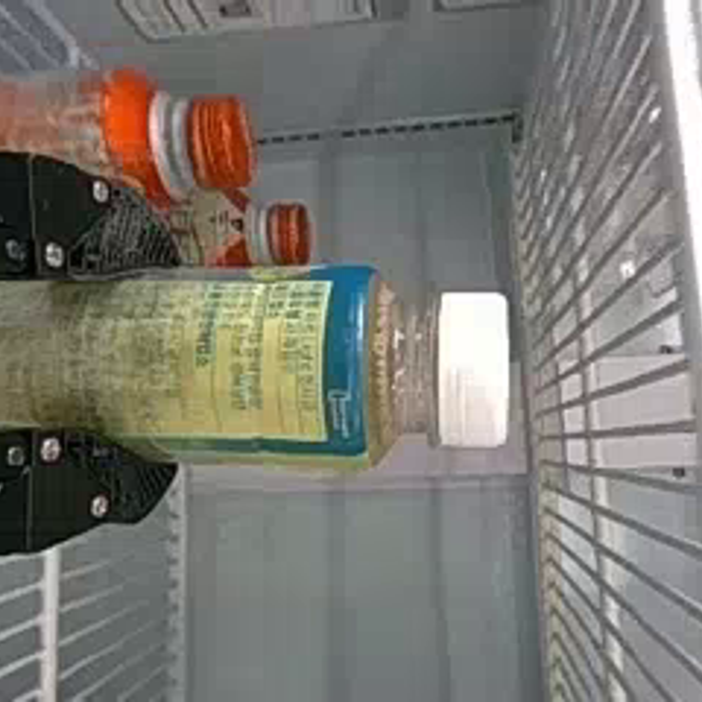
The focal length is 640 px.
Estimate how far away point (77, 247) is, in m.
0.14
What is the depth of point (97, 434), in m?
0.15
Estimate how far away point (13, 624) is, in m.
0.32
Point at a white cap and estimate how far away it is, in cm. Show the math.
Location: (472, 367)
Edge pixels: (472, 293), (472, 446)
Size in the image = 446 - 293 = 153 px
Physical size ≈ 3.8 cm
Depth = focal length · physical size / size in the image = 640 · 3.8 / 153 = 15.9 cm
